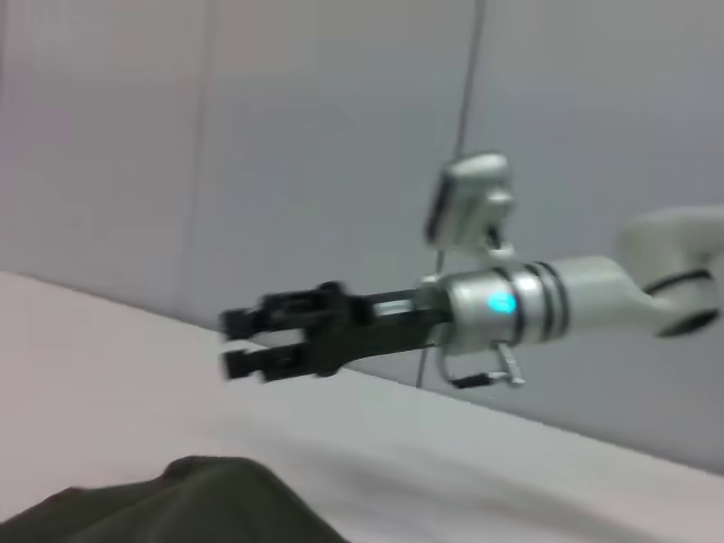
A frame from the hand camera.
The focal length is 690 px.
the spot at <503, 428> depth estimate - 30.5 inches
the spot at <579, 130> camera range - 31.3 inches
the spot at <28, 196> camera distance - 43.3 inches
